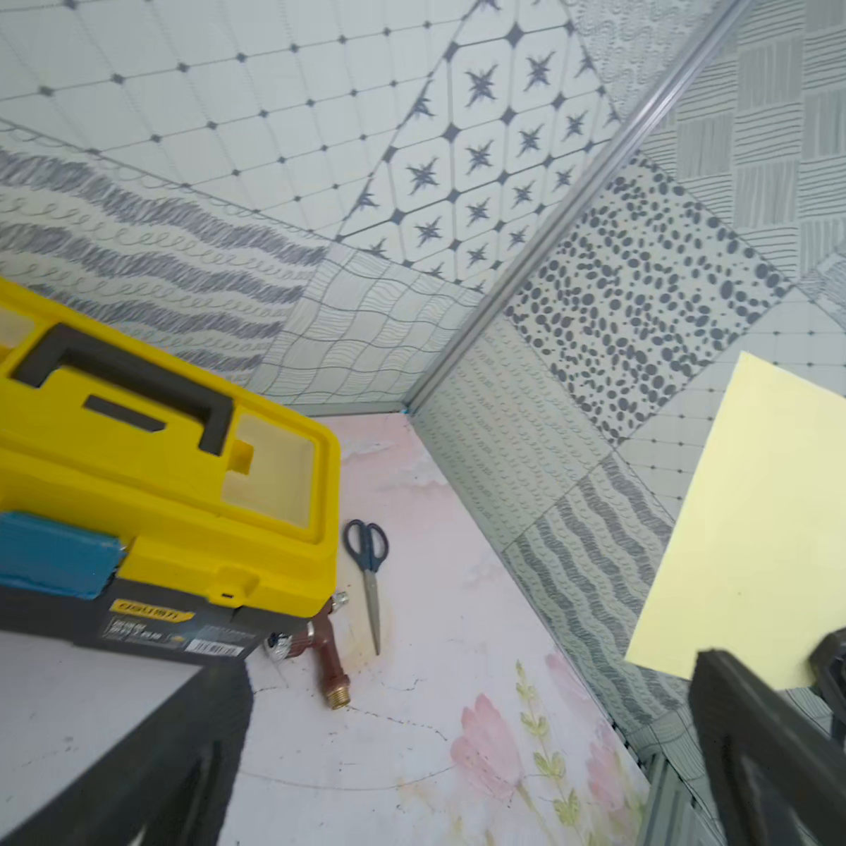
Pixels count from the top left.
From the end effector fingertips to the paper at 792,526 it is 0.15m.
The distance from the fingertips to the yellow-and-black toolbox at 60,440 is 0.32m.
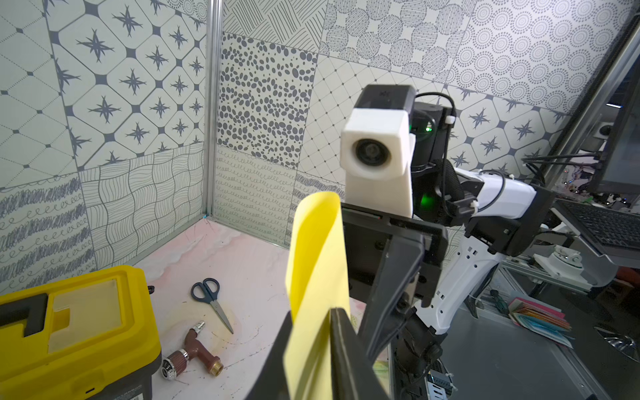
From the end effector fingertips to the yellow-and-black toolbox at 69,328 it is 0.40m.
